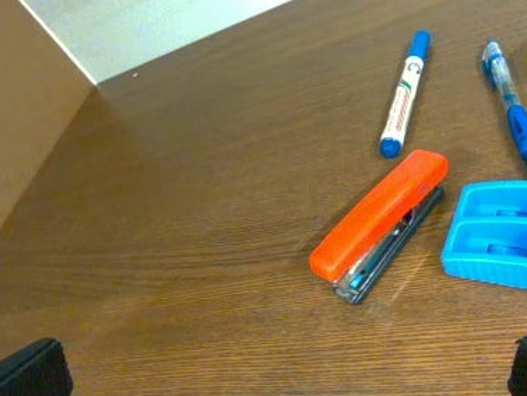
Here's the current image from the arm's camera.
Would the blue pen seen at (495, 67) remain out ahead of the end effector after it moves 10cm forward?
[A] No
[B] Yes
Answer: B
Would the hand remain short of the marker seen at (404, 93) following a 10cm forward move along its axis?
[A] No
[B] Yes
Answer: B
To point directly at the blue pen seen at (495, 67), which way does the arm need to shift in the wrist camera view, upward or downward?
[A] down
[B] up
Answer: B
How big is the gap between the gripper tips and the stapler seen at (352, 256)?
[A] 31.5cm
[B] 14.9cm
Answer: B
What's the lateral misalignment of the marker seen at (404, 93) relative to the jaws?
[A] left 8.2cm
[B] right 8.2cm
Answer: B
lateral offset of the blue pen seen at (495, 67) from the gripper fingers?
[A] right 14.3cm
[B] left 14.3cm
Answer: A
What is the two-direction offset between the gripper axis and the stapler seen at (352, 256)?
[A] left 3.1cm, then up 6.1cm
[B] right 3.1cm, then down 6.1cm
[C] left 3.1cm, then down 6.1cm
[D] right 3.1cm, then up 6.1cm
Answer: B
